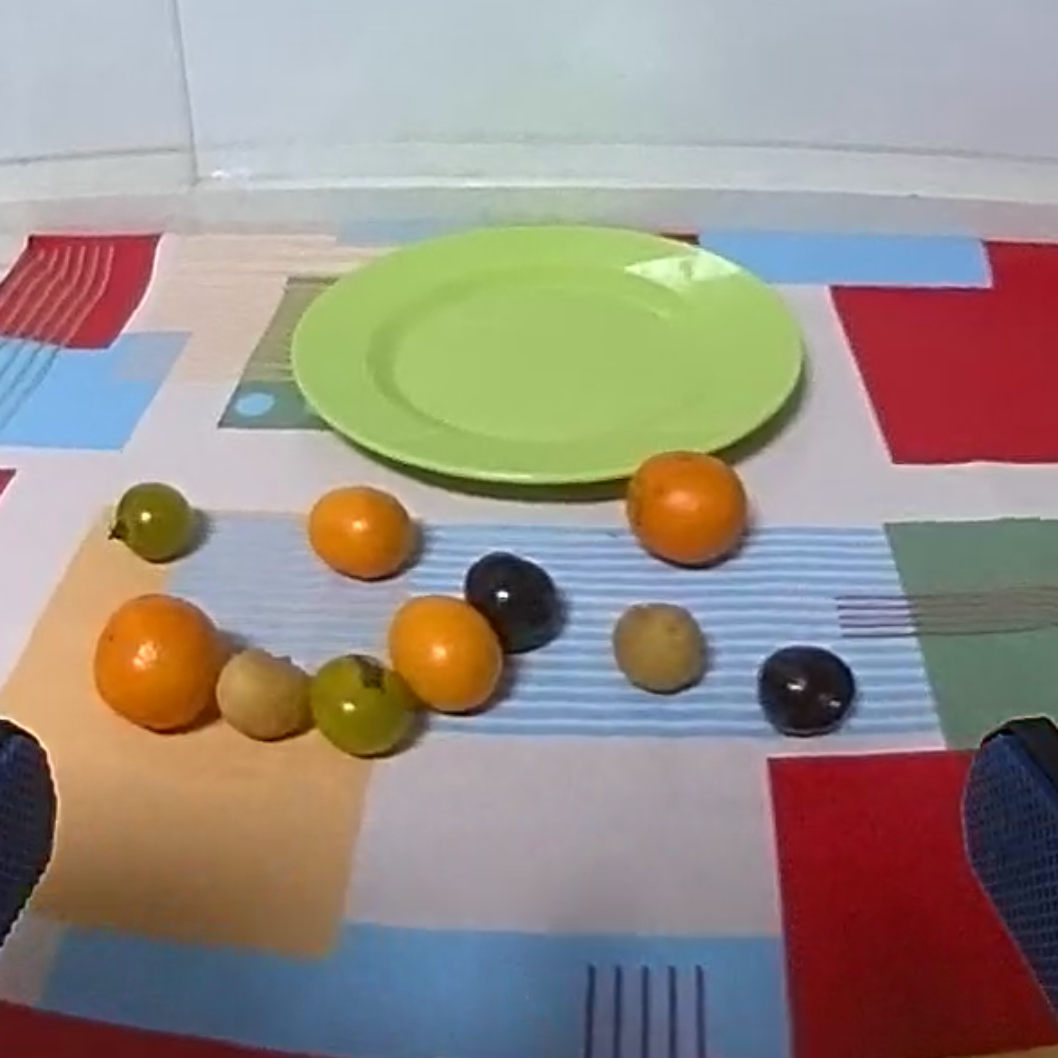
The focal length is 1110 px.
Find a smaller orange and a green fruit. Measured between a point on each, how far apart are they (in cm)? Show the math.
Smaller orange: pixel (438, 648), depth ≈ 31.2 cm
Green fruit: pixel (367, 713), depth ≈ 29.8 cm
Gap in the image plane ≈ 2.5 cm
Depth gap = 31.2 − 29.8 = 1.4 cm
Straight-line distance = √(gap in the image plane² + depth gap²) = √(2.5² + 1.4²) = 2.9 cm
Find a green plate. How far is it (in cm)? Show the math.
Position in the image: (477, 355)
Edges: (292, 356), (801, 356)
Size in the image = 801 − 292 = 509 px
Actual size ≈ 21.7 cm
Distance = focal length × actual size ÷ size in the image = 1110 × 21.7 ÷ 509 = 47.3 cm
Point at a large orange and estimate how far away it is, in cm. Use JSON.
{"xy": [157, 655], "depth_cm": 30.1}
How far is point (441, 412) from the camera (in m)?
0.455
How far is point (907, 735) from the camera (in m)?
0.305
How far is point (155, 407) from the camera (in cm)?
47.3
